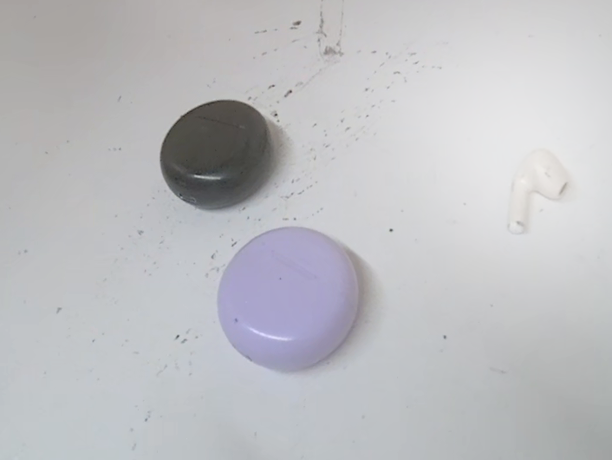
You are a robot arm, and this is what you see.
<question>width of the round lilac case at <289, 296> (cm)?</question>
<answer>around 4.9 cm</answer>
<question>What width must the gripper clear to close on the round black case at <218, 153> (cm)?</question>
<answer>around 4.8 cm</answer>
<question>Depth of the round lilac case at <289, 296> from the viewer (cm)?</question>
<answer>around 19.4 cm</answer>
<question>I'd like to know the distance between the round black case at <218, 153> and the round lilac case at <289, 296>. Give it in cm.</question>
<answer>around 7.6 cm</answer>
